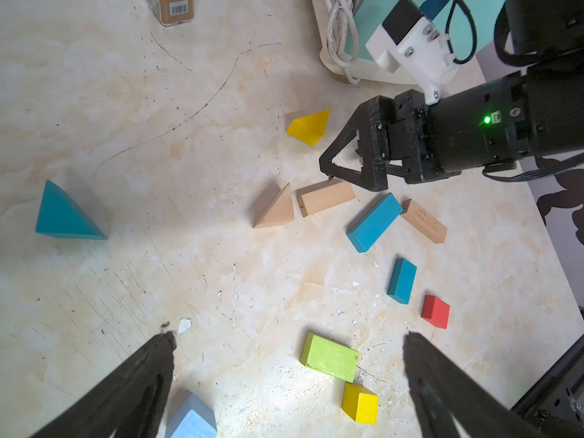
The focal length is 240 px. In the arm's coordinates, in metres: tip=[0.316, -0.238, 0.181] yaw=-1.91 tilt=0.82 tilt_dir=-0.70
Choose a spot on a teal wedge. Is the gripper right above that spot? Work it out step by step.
Teal wedge: pixel (64, 215)
Where the gripper would land: (224, 309)
Gap right in the image ≈ -0.133 m
Gap up in the image ≈ 0.072 m
Image right, in the arm's axes = (cos(yaw), sin(yaw)) = (cos(-1.91), sin(-1.91)) = (-0.333, -0.943)
Image up, in the arm's axes = (-sin(yaw), cos(yaw)) = (0.943, -0.333)
Move = gap right · image right + gap up · image up = -0.133 · (-0.333, -0.943) + 0.072 · (0.943, -0.333) = (0.112, 0.101) m
Target = tip + move = (0.316, -0.238) + (0.112, 0.101) = (0.428, -0.137) m
Length of the move = √(0.112² + 0.101²) = 0.151 m
Lined up (within 0.02 m)? 0.151 ≥ 0.02, so no
